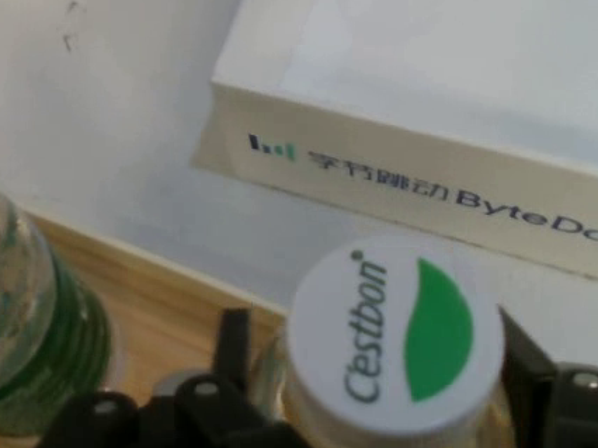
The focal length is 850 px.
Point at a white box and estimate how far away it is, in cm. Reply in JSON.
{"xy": [435, 65], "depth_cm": 35.9}
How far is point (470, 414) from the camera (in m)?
0.133
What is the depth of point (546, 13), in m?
0.360
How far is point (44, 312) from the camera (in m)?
0.232
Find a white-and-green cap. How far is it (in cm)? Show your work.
Position in the image: (395, 343)
Edges: (287, 346), (503, 346)
Span in pixels = 503 − 287 = 216 px
Real span ≈ 3.5 cm
Distance from the camera = focal length × real span / span in pixels = 850 × 3.5 / 216 = 13.8 cm
